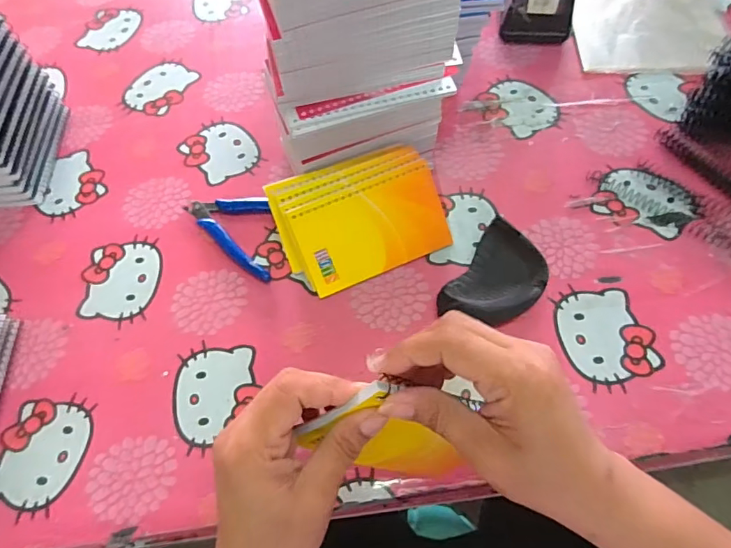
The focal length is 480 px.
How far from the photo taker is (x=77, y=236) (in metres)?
0.473

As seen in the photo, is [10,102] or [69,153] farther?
[69,153]

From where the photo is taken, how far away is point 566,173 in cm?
47.1

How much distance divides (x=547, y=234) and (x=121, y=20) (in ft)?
1.930

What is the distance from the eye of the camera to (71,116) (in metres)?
0.546

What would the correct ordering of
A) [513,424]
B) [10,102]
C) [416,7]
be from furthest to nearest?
[10,102]
[416,7]
[513,424]

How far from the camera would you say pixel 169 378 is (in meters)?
0.401

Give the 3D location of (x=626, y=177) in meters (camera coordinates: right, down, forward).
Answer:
(0.251, -0.093, 0.462)

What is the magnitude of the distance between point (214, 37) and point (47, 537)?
21.45 inches

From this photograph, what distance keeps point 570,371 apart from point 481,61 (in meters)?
0.352

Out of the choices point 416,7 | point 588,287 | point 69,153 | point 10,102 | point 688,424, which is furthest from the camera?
point 69,153

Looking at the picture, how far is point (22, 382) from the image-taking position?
409 millimetres

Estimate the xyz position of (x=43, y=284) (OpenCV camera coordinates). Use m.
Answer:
(-0.301, 0.010, 0.450)

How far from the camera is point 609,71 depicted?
53.0 centimetres

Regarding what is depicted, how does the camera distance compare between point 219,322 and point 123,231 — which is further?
point 123,231

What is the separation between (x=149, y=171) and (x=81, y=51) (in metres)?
0.227

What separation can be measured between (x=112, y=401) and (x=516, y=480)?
0.330 m

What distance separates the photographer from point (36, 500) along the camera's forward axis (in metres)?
0.365

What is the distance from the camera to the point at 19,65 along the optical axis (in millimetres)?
474

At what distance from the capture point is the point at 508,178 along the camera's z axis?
0.473 metres

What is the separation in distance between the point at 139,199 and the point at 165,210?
0.033m

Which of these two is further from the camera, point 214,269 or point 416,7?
point 214,269

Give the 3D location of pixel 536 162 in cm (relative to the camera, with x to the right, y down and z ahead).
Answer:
(17.0, -11.1, 48.0)
